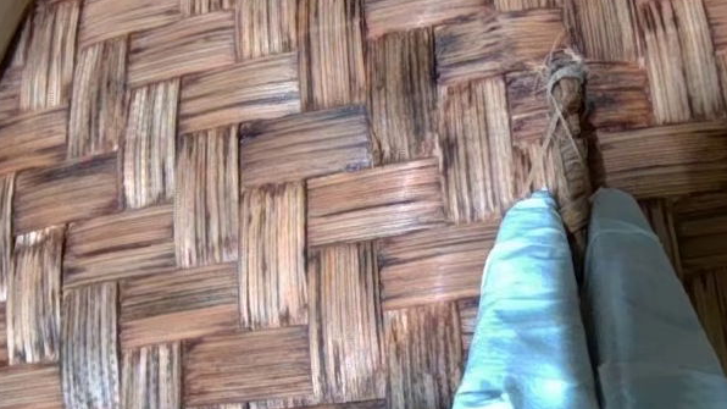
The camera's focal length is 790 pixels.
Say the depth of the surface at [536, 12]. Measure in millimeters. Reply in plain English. The z-distance from the camera to the surface at [536, 12] is 166 mm.
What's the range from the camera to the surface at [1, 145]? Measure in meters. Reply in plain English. The surface at [1, 145] sits 0.188 m from the camera.
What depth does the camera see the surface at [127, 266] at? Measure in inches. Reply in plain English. The surface at [127, 266] lies at roughly 7.0 in from the camera.
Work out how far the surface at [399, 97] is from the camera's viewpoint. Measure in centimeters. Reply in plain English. The surface at [399, 97] has a depth from the camera of 17.0 cm.
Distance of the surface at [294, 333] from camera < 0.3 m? yes
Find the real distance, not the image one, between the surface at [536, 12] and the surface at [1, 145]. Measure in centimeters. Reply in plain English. A string stretched from the surface at [536, 12] to the surface at [1, 145] would measure 12.0 cm.
